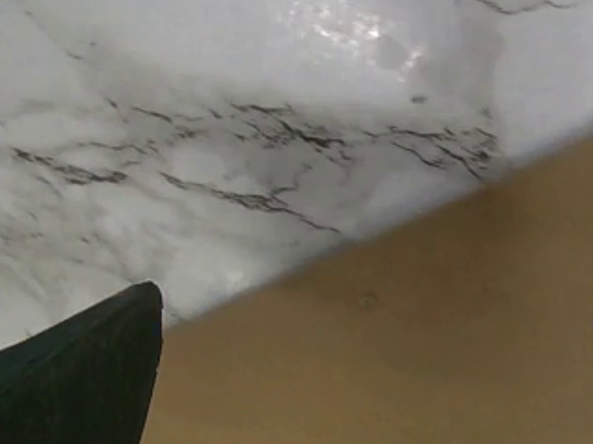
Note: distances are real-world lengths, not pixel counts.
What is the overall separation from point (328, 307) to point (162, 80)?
0.072 meters

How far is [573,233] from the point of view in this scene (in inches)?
6.98

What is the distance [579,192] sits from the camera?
174mm

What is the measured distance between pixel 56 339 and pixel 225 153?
0.084 m

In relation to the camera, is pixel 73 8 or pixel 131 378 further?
pixel 73 8

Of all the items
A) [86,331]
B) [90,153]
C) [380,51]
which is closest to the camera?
[86,331]

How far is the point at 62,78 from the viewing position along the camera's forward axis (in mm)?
197

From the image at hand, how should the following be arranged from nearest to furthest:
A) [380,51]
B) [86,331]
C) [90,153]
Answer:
[86,331] < [380,51] < [90,153]

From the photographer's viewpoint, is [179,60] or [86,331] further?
[179,60]

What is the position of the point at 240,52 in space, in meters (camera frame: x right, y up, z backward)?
(-0.013, 0.042, -0.185)

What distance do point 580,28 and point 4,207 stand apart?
6.22 inches

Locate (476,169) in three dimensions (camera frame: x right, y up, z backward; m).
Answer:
(0.045, 0.013, -0.179)

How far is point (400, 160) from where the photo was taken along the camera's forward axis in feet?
0.600

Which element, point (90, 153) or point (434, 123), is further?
point (90, 153)

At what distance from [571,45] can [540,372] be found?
86 mm

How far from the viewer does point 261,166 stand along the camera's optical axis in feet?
0.628

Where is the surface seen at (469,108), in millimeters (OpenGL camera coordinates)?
(43, 28, -176)

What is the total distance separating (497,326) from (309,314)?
0.050 meters

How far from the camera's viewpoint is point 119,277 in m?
0.208

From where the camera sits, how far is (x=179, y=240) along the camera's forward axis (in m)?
0.202

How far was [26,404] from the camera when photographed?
0.104 m

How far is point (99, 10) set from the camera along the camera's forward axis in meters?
0.190
